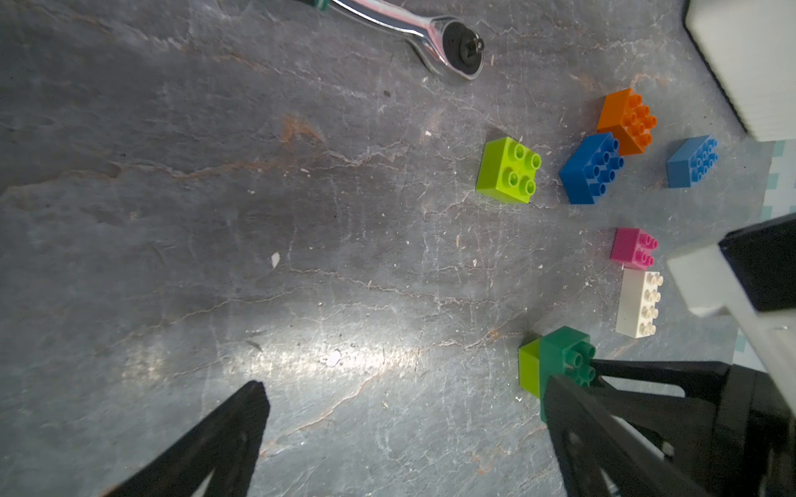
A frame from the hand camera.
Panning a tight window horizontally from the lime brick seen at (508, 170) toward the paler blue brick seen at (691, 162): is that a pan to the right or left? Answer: Right
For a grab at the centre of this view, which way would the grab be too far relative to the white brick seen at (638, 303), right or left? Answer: Left
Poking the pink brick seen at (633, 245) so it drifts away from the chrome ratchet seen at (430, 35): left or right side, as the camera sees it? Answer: Left
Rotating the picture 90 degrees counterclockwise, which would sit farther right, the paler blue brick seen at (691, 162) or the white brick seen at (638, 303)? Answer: The white brick
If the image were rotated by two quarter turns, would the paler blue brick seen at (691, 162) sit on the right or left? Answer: Left
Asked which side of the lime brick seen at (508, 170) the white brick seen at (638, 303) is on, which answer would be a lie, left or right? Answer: Left
